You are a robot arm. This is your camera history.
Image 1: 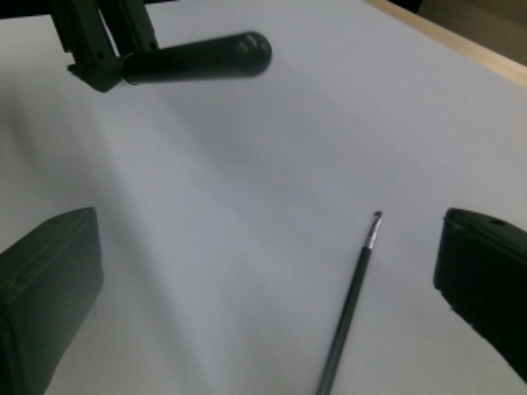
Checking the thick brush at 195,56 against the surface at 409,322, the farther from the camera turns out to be the surface at 409,322.
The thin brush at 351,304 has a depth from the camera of 0.19 m.
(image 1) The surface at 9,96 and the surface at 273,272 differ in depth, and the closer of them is the surface at 273,272.
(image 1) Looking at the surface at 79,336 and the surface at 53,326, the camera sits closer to the surface at 53,326.
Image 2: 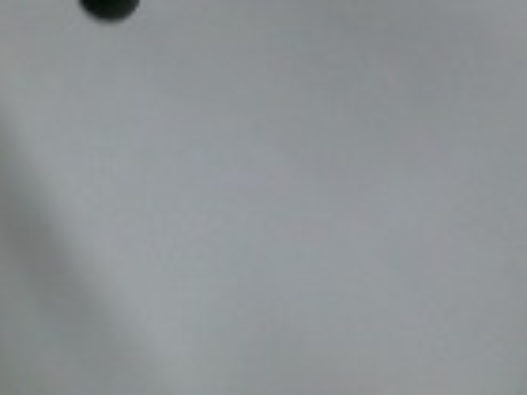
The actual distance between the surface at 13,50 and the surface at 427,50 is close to 0.15 m.
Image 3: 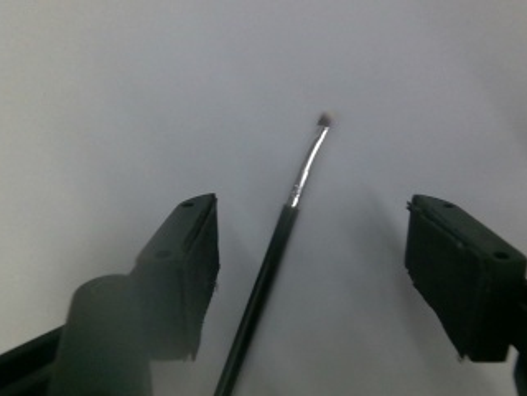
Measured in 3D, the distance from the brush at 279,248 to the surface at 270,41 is 0.08 m.
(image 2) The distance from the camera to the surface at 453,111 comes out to 0.25 m.
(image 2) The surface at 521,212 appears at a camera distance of 0.22 m.
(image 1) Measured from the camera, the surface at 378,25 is 0.47 m away.
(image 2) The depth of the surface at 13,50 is 0.29 m.
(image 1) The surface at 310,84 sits 0.35 m from the camera.
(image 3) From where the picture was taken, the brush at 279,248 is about 0.13 m away.
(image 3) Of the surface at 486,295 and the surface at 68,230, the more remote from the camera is the surface at 68,230.
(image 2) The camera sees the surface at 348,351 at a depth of 0.19 m.
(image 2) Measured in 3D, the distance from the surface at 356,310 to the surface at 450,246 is 0.03 m.
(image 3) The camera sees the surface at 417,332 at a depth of 0.12 m.
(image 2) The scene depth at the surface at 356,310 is 0.20 m.
